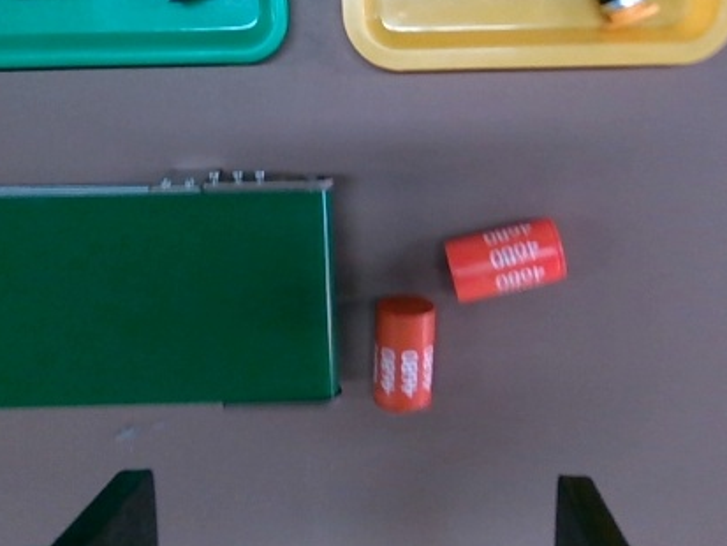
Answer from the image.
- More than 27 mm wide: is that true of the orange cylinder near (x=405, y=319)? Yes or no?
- yes
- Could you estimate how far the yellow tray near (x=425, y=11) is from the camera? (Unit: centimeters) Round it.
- 47 cm
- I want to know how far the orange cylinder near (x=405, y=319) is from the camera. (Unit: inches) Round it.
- 19 in
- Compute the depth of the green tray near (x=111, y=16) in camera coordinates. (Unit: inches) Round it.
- 18 in
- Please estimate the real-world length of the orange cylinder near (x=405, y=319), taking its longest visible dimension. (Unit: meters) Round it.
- 0.09 m
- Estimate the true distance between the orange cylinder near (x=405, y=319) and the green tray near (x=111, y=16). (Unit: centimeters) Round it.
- 29 cm
